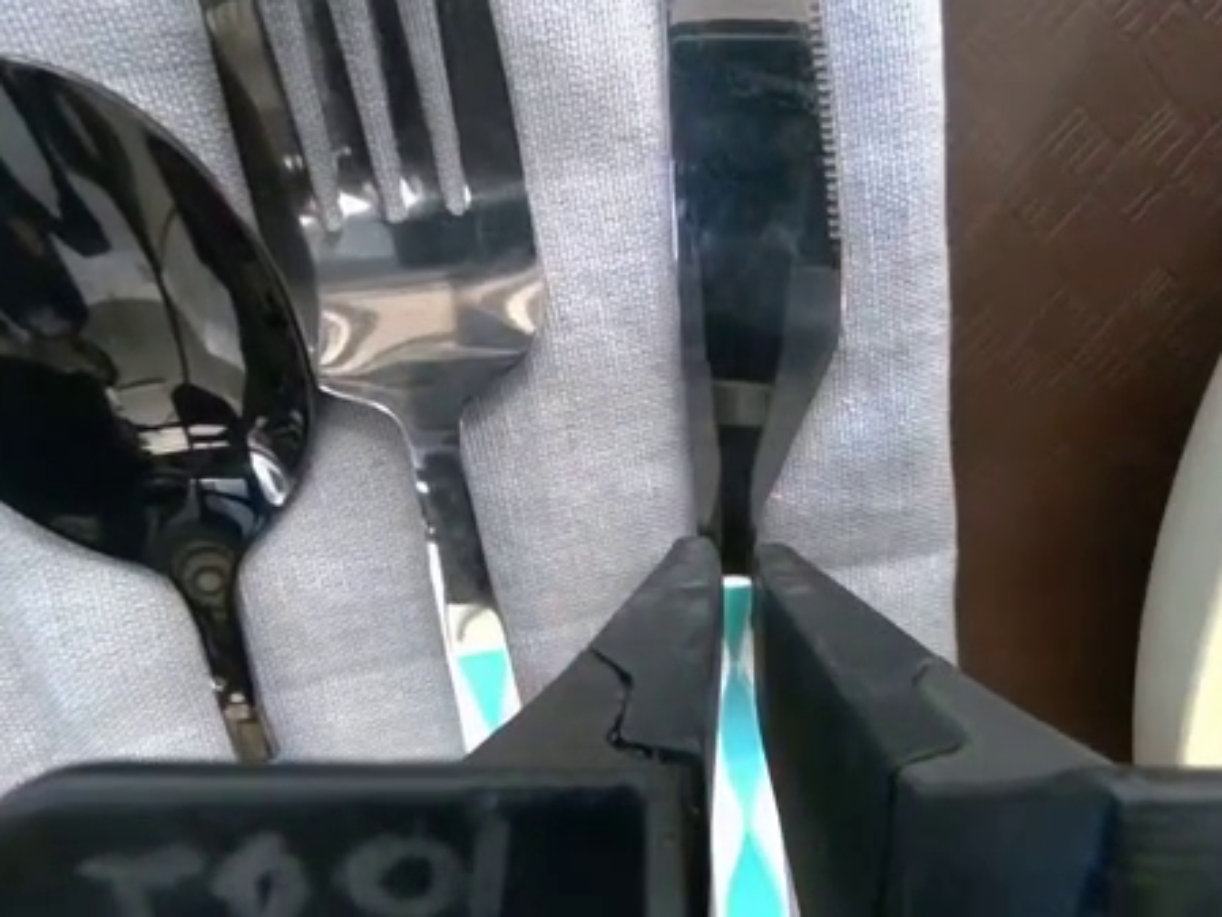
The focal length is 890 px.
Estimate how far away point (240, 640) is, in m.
0.101
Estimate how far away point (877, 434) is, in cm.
10.5
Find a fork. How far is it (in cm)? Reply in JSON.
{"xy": [349, 20], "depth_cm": 8.2}
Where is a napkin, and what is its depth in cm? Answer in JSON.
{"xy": [47, 627], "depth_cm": 9.6}
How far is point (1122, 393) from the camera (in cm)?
11.6
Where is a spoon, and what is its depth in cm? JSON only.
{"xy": [77, 295], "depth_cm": 8.1}
